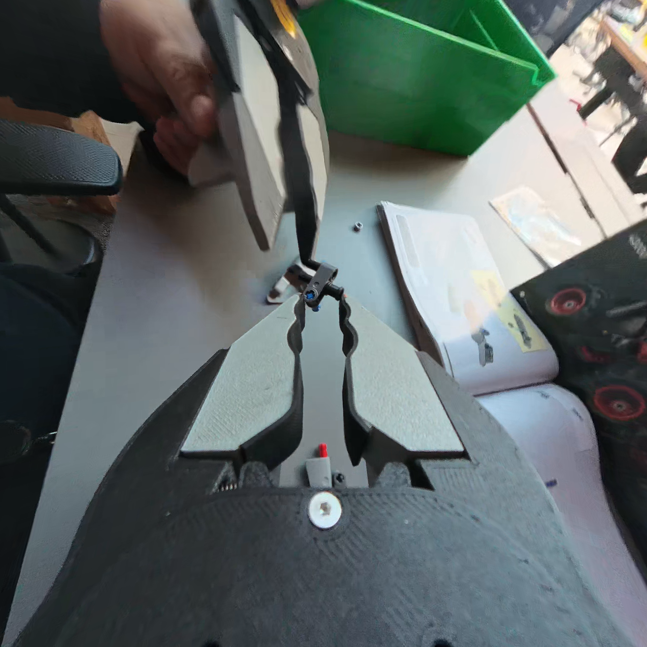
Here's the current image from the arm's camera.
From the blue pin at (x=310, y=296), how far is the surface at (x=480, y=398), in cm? 17.1
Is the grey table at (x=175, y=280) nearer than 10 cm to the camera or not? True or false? False
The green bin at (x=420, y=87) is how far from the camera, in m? 0.264
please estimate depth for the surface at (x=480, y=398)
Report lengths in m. 0.215
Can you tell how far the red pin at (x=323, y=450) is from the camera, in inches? 6.5
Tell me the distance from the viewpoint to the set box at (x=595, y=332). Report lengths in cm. 21.8
